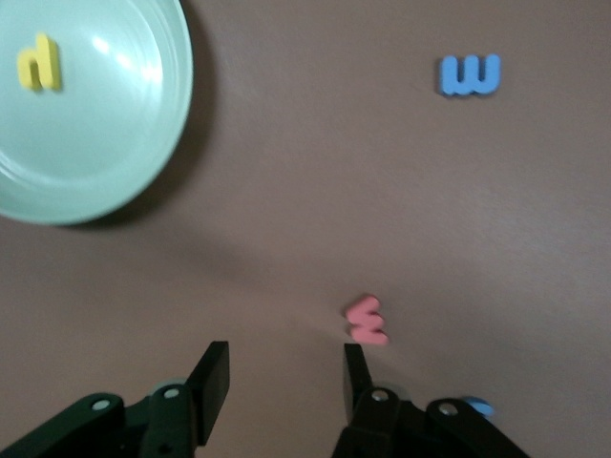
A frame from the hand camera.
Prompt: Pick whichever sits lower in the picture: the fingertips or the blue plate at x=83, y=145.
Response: the fingertips

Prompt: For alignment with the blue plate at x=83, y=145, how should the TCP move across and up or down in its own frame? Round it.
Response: left 6 in, up 5 in

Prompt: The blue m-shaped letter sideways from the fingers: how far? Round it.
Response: right 5 in

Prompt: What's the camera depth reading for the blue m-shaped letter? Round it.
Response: ~9 in

